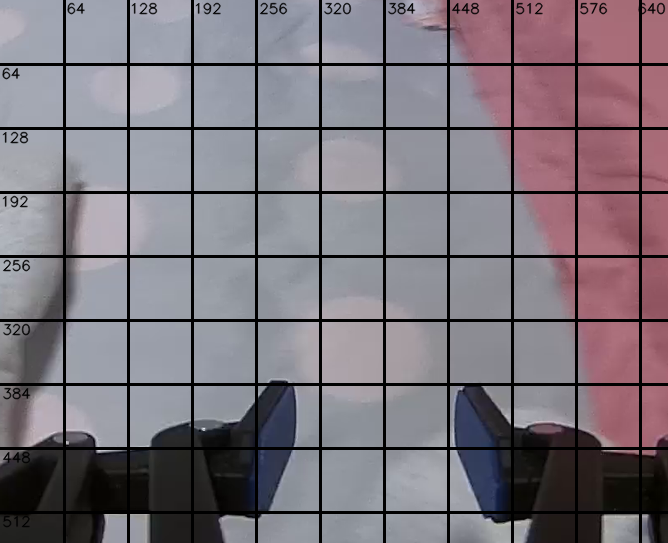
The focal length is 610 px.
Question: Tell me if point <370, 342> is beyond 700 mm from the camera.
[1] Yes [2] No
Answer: [2] No

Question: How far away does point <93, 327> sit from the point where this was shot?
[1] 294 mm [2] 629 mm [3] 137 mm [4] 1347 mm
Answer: [1] 294 mm

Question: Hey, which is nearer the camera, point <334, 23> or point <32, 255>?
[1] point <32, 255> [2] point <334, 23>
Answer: [1] point <32, 255>

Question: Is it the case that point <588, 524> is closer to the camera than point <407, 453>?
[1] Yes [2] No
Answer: [1] Yes

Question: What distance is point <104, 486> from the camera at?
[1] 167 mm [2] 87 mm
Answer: [2] 87 mm

